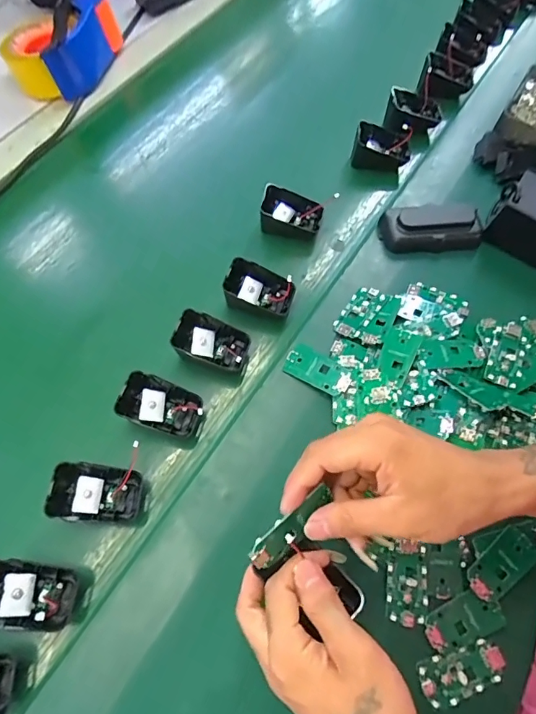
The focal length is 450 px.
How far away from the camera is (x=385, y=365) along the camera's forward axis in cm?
42.2

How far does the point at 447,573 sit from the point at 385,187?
44.3 cm

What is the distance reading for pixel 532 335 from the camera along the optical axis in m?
0.446

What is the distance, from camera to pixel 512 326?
437 millimetres

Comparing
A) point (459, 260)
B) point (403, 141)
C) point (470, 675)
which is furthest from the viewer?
point (403, 141)

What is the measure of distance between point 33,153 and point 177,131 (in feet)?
0.581

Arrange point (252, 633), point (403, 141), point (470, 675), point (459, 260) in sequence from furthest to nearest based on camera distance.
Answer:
point (403, 141), point (459, 260), point (470, 675), point (252, 633)

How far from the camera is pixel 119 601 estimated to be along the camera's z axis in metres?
0.347

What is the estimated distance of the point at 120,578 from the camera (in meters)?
0.353

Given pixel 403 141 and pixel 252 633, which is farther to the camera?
pixel 403 141

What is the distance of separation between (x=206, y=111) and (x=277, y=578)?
56.6 cm

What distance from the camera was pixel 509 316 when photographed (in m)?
0.465

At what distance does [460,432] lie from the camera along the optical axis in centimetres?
39.0

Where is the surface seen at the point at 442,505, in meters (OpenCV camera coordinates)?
(0.102, 0.086, 0.265)

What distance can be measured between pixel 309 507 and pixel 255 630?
0.293 feet

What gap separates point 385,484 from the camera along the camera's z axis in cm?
27.5

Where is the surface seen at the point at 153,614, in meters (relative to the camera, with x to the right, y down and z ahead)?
(-0.088, 0.196, 0.347)

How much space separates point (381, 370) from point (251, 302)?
14.3 cm

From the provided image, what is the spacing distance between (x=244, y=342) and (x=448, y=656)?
302mm

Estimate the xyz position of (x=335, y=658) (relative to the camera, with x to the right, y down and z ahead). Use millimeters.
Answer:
(38, 169, 255)

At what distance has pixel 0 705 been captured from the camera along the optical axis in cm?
32.3

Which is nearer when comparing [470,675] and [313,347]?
[470,675]

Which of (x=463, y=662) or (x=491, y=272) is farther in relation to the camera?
(x=491, y=272)
